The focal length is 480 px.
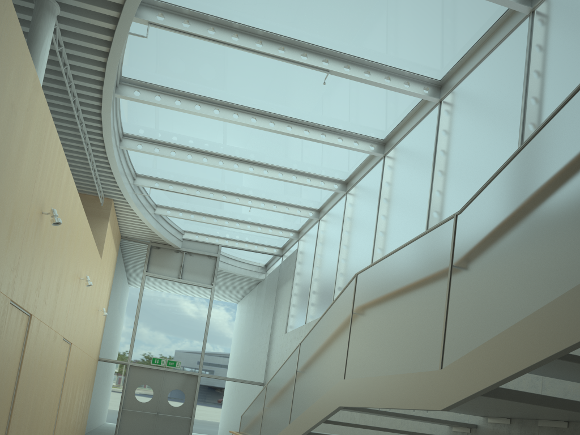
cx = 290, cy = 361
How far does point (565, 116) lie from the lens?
2278 mm

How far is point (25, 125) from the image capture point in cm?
445

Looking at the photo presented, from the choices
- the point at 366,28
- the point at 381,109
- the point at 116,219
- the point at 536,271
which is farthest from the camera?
the point at 116,219

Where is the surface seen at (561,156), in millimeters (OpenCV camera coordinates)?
(1277, -963, 2262)

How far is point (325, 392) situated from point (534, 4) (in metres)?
4.69

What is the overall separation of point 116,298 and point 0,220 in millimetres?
9579

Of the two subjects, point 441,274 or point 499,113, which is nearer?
point 441,274

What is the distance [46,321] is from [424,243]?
209 inches

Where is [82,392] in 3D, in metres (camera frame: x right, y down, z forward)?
(-4.81, 0.71, 11.15)

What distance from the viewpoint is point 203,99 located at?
7535mm

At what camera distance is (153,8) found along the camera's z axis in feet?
18.8

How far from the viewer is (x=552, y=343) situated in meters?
2.11

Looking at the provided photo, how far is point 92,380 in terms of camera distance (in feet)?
41.2

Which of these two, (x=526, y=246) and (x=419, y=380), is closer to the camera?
(x=526, y=246)

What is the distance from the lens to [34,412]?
22.0 ft

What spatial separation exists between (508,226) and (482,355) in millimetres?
693

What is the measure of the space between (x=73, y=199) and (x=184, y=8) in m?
2.88

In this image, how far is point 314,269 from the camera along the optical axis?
11413 millimetres

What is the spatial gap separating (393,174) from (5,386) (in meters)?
6.46

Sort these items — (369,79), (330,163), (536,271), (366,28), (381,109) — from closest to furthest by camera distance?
1. (536,271)
2. (366,28)
3. (369,79)
4. (381,109)
5. (330,163)

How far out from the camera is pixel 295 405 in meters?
5.69

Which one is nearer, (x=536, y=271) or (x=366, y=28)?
(x=536, y=271)

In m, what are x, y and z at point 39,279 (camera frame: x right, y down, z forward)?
(-3.04, -1.00, 5.85)
